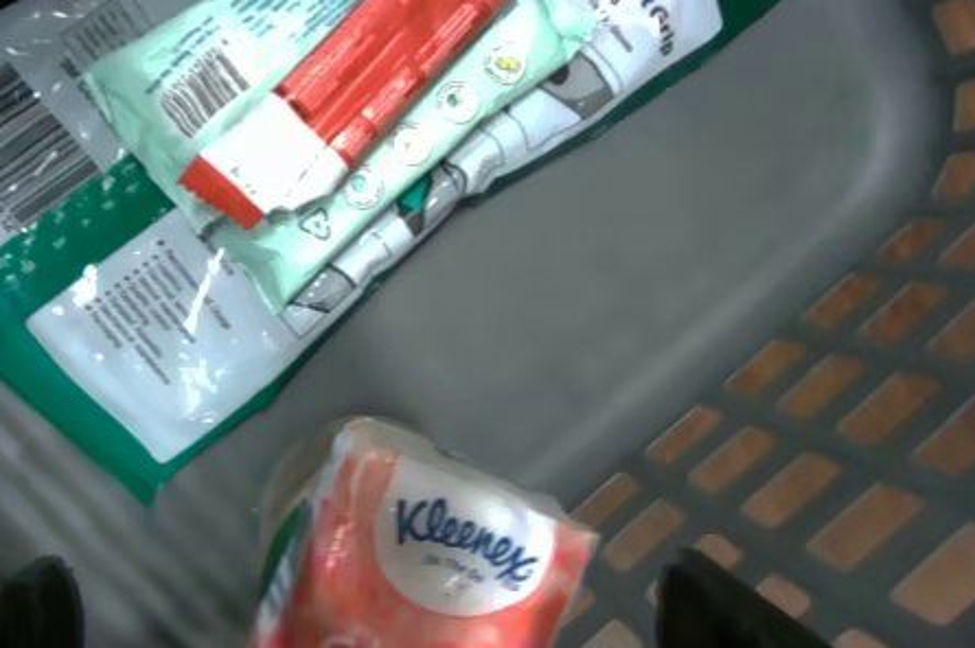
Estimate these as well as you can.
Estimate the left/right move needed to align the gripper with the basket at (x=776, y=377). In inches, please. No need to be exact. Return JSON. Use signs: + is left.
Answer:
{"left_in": -5}
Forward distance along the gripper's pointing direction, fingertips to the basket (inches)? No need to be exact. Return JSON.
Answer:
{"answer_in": 5}
